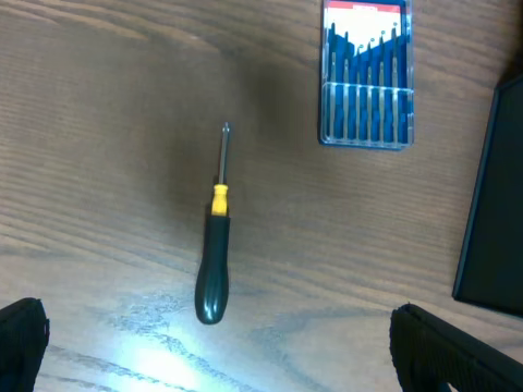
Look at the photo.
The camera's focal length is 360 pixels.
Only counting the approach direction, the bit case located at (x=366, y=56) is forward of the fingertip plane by 0.238m.
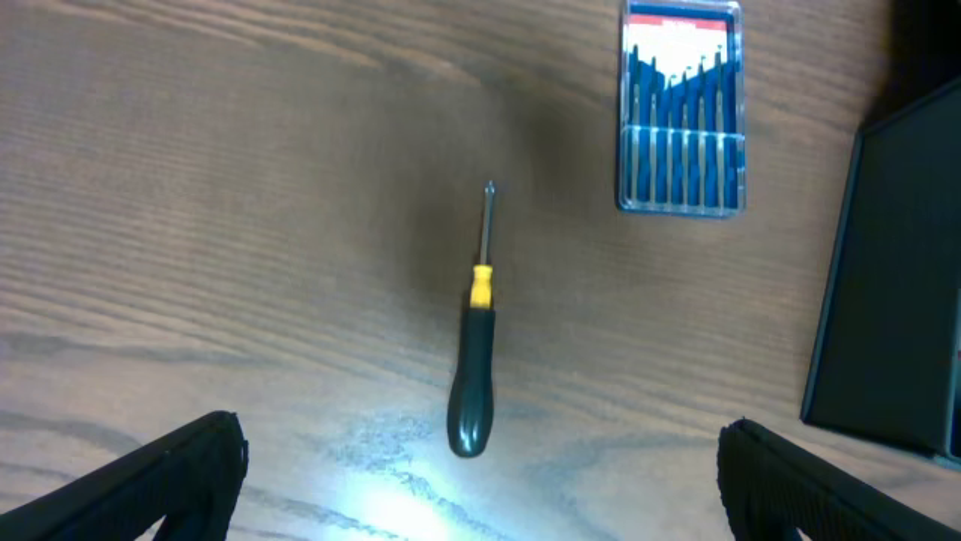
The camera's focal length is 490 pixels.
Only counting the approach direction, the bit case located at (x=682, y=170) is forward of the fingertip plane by 0.207m.
